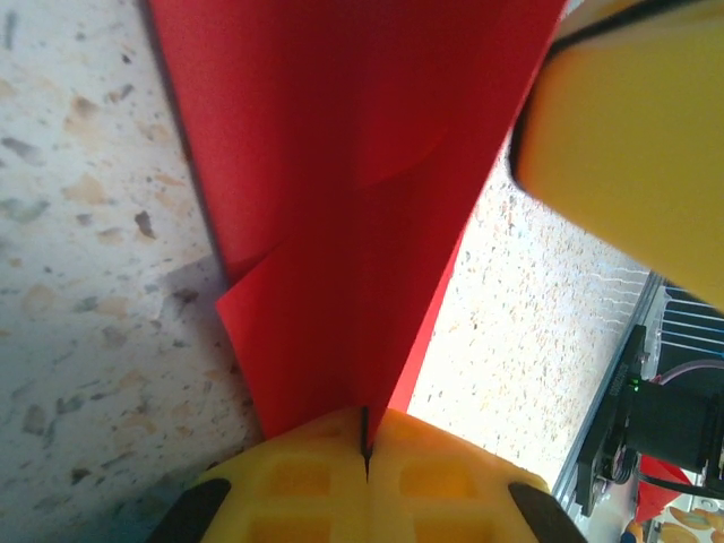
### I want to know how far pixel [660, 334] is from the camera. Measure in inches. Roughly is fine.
around 24 in

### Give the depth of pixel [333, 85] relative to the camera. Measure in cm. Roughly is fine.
around 7 cm

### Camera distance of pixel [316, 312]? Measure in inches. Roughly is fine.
around 3 in

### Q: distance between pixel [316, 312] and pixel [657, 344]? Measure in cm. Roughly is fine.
around 66 cm

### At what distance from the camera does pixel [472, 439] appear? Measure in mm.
around 155 mm

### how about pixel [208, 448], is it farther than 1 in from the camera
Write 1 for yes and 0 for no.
1

